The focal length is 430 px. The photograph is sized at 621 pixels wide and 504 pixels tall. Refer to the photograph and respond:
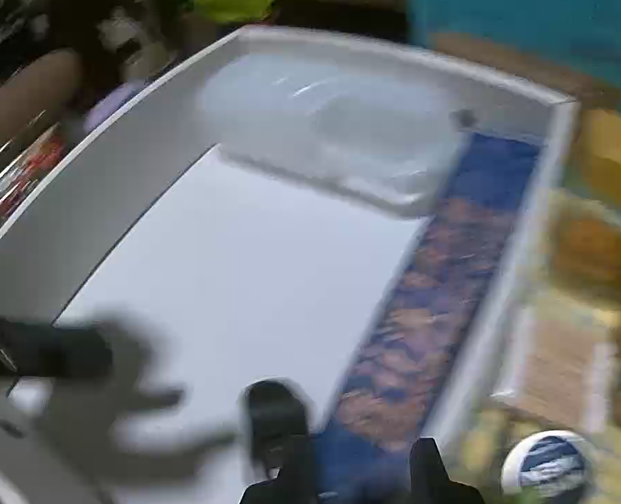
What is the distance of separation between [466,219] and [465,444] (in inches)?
5.43

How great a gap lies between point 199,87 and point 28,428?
32.0 centimetres

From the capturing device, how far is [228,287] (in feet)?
1.037

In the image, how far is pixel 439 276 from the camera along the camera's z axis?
239 millimetres

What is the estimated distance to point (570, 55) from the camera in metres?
0.242

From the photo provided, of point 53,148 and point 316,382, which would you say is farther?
point 53,148

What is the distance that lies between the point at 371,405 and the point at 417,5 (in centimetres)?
29.0

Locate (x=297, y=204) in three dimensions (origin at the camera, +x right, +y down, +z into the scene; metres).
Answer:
(-0.011, -0.040, 0.360)

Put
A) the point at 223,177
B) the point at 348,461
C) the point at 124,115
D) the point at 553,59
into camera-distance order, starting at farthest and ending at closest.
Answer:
the point at 223,177
the point at 124,115
the point at 553,59
the point at 348,461

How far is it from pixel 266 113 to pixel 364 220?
118 millimetres

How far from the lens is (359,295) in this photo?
0.966 ft

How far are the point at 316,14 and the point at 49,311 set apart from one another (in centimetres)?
104.4

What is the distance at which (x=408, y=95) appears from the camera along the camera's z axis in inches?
11.80

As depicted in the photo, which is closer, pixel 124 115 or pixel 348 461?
pixel 348 461

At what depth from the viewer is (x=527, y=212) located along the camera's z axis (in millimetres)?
197

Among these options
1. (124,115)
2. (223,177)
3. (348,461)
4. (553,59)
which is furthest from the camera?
(223,177)

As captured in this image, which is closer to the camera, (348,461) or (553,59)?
(348,461)

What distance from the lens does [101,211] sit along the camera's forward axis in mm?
338

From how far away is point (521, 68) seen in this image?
0.275 meters

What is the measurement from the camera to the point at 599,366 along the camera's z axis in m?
0.214

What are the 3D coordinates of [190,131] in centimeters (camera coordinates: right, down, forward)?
(-11.7, -12.0, 39.4)

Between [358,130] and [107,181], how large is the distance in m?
0.208

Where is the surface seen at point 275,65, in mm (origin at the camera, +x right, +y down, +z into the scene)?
(-34, -167, 354)
